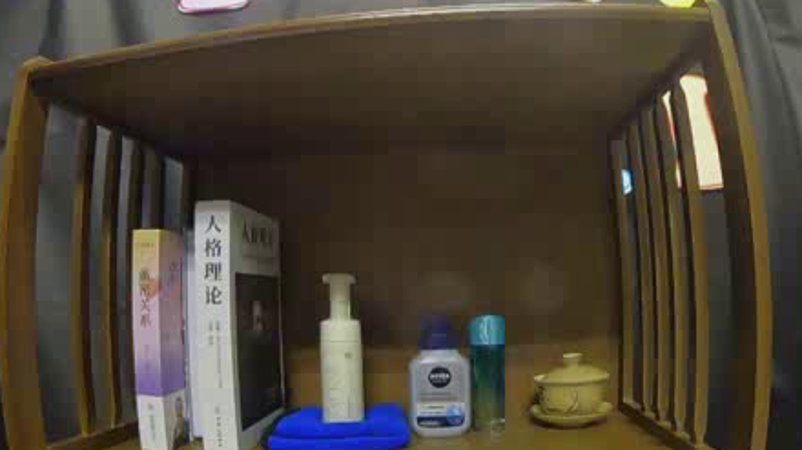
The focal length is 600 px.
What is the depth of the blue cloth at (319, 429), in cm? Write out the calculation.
True size: about 12.7 cm
Opposite edges: (269, 432), (404, 426)
Apparent size = sqrt((404 - 269)^2 + (432 - 426)^2) = 135 px
Distance = focal length * true size / apparent size = 600 * 12.7 / 135 = 56.4 cm
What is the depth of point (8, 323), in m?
0.38
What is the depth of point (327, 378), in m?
0.59
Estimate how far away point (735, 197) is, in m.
0.35
